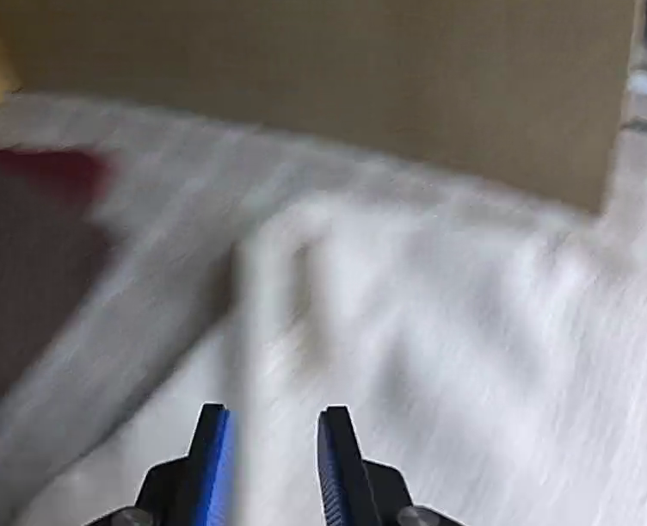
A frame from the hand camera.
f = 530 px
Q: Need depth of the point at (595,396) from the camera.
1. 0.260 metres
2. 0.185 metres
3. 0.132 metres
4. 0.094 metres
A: 2. 0.185 metres
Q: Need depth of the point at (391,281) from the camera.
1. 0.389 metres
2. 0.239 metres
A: 2. 0.239 metres
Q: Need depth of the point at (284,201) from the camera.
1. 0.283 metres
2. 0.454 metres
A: 1. 0.283 metres
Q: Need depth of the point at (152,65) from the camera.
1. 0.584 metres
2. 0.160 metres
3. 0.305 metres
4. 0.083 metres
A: 3. 0.305 metres
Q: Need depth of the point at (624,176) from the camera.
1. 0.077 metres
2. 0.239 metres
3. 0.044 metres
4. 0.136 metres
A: 2. 0.239 metres
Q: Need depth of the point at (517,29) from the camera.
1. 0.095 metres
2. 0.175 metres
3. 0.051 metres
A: 2. 0.175 metres
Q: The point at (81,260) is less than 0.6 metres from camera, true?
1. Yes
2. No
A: 1. Yes
